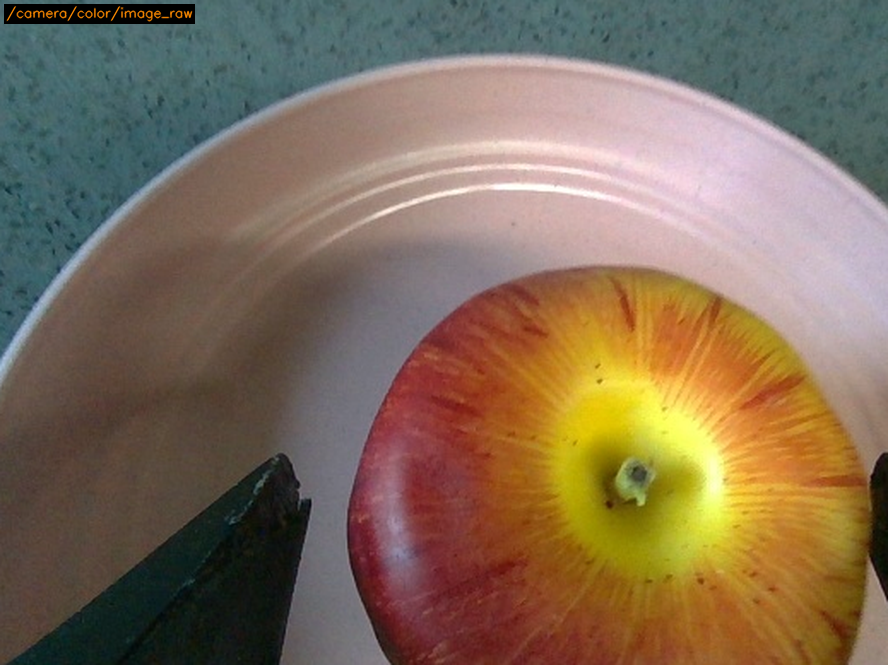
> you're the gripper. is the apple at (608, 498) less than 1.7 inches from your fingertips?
Yes
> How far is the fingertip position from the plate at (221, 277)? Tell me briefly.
Close to 3.2 inches.
